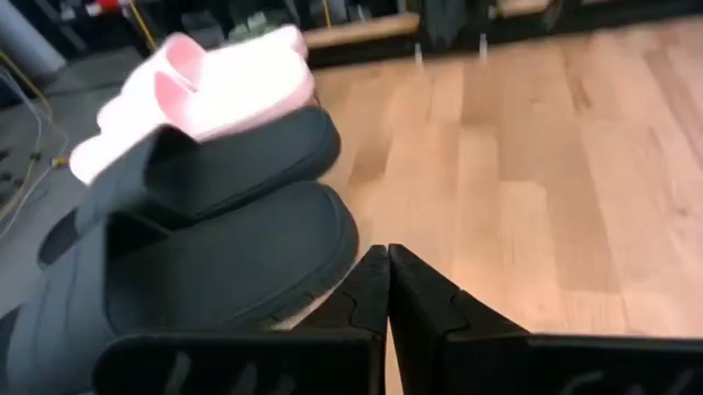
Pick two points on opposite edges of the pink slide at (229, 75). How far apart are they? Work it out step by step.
Physical size ≈ 22.2 cm
Endpoints: (98, 120), (305, 50)
Size in pixels = √((305 − 98)² + (120 − 50)²) = 219 px
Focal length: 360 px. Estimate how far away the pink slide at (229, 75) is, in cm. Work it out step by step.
Depth = focal length × physical size ÷ size in pixels = 360 × 22.2 ÷ 219 = 36.5 cm
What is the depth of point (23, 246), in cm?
202.9
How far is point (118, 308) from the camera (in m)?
0.182
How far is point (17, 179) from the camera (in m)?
2.503
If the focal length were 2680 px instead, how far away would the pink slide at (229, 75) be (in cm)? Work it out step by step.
Depth = focal length × physical size ÷ size in pixels = 2680 × 22.2 ÷ 219 = 271.7 cm
